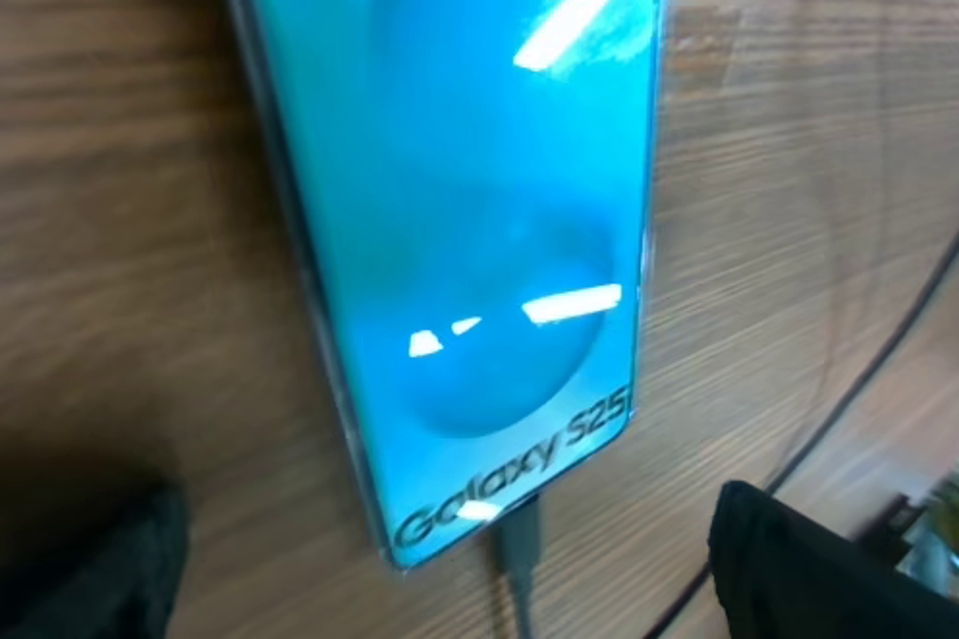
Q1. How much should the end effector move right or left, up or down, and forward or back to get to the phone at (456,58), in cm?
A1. 0.1 to the right, then 6.4 up, then 1.8 forward

